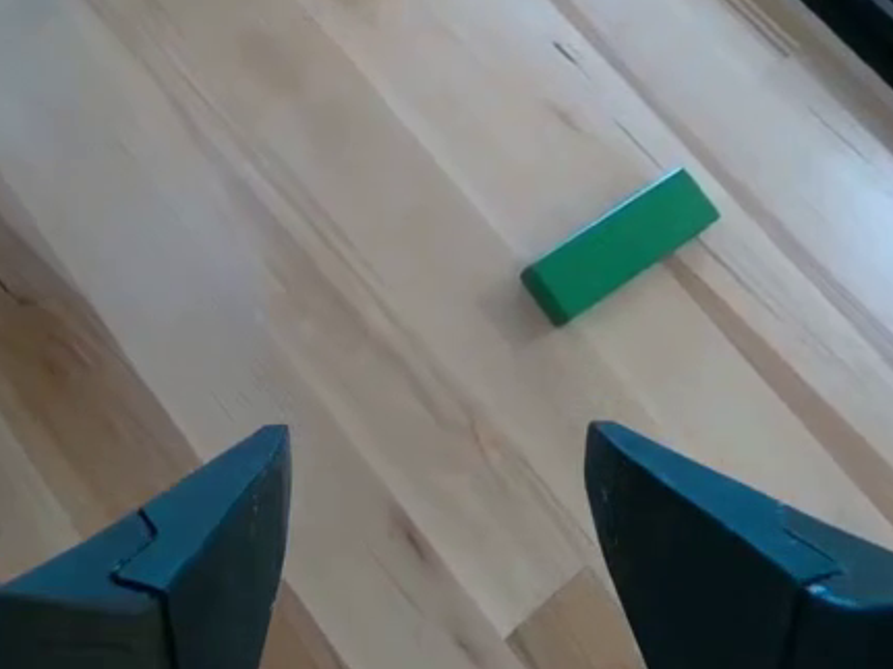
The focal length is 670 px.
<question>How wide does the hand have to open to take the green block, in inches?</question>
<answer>0.9in.</answer>
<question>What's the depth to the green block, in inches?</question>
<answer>9.8in.</answer>
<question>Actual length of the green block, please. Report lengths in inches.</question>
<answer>3.0in.</answer>
